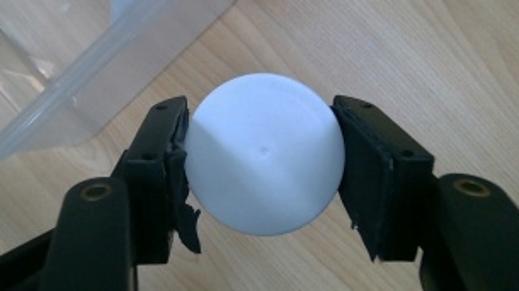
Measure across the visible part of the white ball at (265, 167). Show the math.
Physical size ≈ 3.8 cm
Edge pixels: (265, 74), (265, 233)
Size in pixels = 233 - 74 = 159 px
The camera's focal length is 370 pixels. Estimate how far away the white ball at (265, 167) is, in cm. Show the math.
Distance = focal length · physical size / size in pixels = 370 · 3.8 / 159 = 8.8 cm
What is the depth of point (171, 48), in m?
0.217
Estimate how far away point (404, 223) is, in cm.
7.2
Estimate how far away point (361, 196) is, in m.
0.081
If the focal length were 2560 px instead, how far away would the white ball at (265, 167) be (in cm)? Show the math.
Distance = focal length · physical size / size in pixels = 2560 · 3.8 / 159 = 61.2 cm
